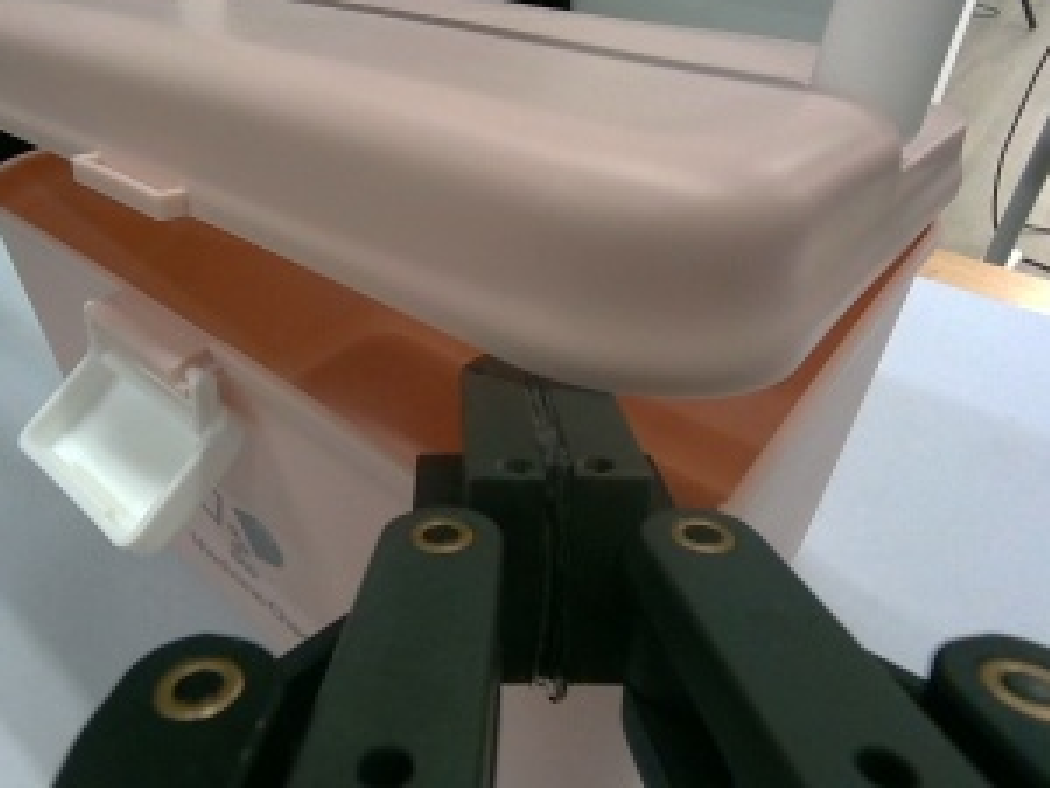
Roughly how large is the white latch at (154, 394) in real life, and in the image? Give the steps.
Real size ≈ 4.3 cm
Edges: (91, 519), (190, 326)
Size in the image = sqrt((190 - 91)^2 + (519 - 326)^2) = 217 px
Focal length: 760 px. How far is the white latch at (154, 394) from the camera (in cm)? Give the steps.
Distance from the camera = focal length * real size / size in the image = 760 * 4.3 / 217 = 15.1 cm
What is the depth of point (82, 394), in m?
0.16
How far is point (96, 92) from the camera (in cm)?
12.7
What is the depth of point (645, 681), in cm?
7.3
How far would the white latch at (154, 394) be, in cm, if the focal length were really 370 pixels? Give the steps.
Distance from the camera = focal length * real size / size in the image = 370 * 4.3 / 217 = 7.3 cm
